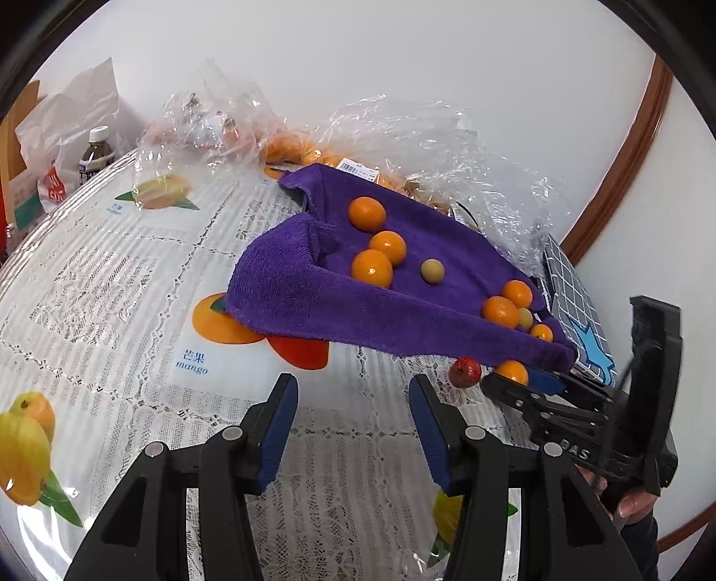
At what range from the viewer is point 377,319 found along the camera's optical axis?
0.172 meters

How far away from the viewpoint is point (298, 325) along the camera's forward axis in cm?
15.9

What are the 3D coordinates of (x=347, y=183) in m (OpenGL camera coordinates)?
(-0.008, 0.149, -0.301)

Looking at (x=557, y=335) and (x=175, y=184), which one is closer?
(x=175, y=184)

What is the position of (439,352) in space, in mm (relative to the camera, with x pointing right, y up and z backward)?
(65, -33, -201)

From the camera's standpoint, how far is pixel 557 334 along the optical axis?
27.8 cm

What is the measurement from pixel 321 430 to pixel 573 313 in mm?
514

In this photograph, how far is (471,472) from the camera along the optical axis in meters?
0.063

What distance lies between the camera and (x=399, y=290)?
9.16 inches

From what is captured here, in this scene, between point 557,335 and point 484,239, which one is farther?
point 484,239

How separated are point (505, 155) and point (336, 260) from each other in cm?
49.4

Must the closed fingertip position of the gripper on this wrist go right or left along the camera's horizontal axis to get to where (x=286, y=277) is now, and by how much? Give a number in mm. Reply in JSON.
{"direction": "left", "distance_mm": 37}

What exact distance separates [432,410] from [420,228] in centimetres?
30.0

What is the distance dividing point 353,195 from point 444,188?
0.177 m

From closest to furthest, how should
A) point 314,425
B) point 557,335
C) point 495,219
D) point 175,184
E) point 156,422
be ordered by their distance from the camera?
point 156,422 → point 314,425 → point 175,184 → point 557,335 → point 495,219

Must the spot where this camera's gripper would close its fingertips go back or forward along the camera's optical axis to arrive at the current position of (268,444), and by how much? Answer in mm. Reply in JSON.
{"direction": "back", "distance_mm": 57}

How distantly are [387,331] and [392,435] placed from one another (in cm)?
6.7

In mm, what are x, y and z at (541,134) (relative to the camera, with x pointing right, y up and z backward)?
(412, 385, -405)

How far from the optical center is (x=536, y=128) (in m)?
0.397

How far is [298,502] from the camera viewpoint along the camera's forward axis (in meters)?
0.098

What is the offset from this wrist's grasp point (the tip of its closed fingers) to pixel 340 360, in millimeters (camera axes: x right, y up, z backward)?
(-8, 4, -35)

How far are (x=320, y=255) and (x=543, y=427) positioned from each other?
0.201 meters

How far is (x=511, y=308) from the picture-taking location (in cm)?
24.6

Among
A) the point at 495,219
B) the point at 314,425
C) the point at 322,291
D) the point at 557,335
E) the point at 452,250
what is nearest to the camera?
the point at 314,425

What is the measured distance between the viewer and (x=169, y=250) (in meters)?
0.160

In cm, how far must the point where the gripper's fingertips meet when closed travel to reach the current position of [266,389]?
4.5

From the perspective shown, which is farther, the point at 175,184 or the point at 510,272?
the point at 510,272
